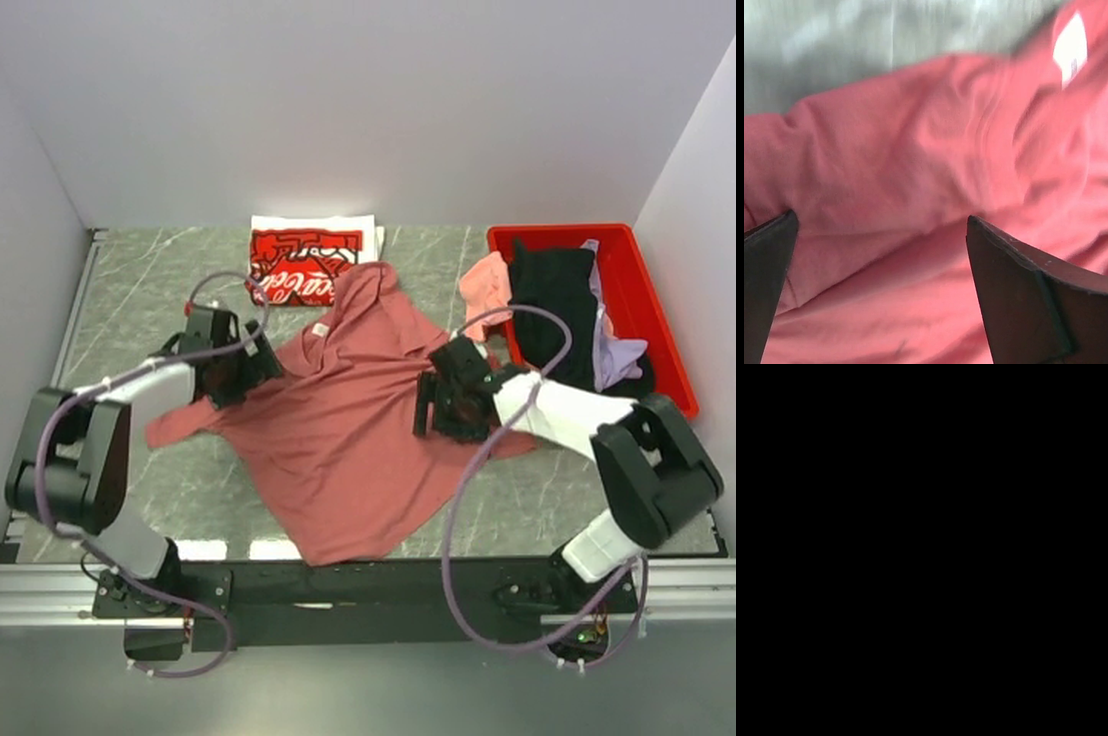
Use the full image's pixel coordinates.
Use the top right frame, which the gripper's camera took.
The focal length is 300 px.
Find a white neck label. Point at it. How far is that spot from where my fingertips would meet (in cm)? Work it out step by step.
Where the fingertips would meet: at (879, 221), depth: about 14.9 cm
White neck label: at (1070, 46), depth: about 18.9 cm
Ahead = object depth - fingertip depth = 18.9 - 14.9 = 4.0 cm
Right of the fingertips: about 12.0 cm
Down from the fingertips: about -10.7 cm
Total distance = sqrt(ahead^2 + right^2 + down^2) = sqrt(4.0^2 + 12.0^2 + (-10.7)^2) = 16.6 cm
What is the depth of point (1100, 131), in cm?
23.4
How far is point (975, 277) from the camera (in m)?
0.132
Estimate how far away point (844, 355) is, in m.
0.182
